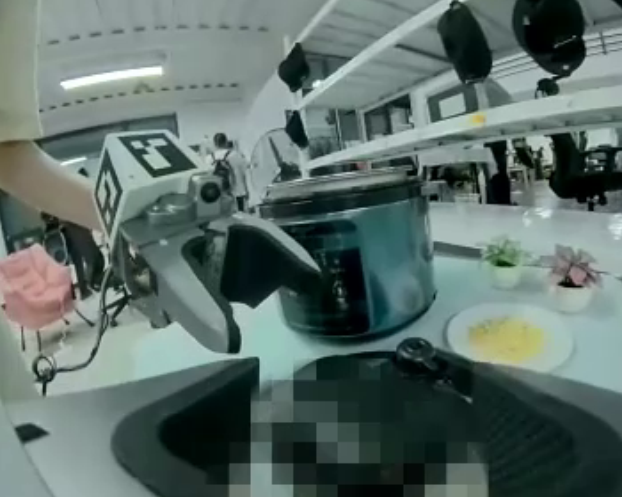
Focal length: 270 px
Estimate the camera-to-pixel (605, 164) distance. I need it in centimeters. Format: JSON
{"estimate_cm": 104.3}
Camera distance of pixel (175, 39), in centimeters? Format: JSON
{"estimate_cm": 253.7}
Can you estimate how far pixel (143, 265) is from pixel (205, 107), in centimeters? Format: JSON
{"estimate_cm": 530.8}
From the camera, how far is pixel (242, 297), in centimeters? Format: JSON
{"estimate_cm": 27.2}
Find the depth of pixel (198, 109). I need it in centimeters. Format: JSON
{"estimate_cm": 442.7}
